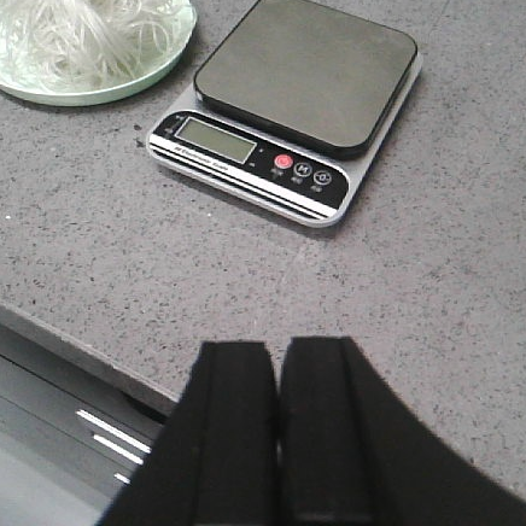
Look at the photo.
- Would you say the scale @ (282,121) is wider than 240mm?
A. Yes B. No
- B
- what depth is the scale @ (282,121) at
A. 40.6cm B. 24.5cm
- A
